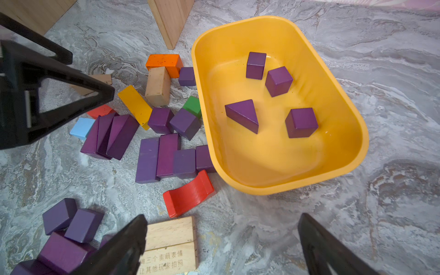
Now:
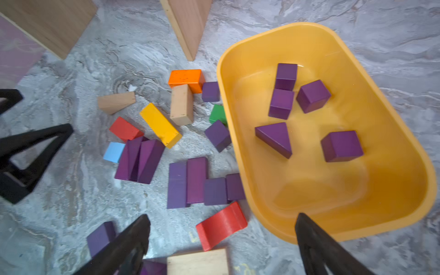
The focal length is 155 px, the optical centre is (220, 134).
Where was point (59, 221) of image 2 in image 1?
[12, 202]
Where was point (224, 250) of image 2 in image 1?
[191, 218]
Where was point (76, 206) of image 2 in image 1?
[34, 186]
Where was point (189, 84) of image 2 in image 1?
[166, 67]
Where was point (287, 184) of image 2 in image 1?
[253, 157]
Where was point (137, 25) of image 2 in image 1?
[119, 15]
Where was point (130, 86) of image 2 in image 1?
[107, 69]
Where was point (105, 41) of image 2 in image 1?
[84, 27]
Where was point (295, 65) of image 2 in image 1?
[264, 54]
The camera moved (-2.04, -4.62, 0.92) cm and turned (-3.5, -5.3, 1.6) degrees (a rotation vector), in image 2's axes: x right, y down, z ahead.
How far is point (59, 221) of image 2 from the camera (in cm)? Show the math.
Same point in image 1: (12, 202)
Lens distortion: small, but non-square pixels can throw off triangulation
Depth by eye ≈ 25.4 cm
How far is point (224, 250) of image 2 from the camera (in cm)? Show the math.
Same point in image 1: (191, 218)
Lens distortion: small, but non-square pixels can throw off triangulation
Depth by eye ≈ 18.3 cm
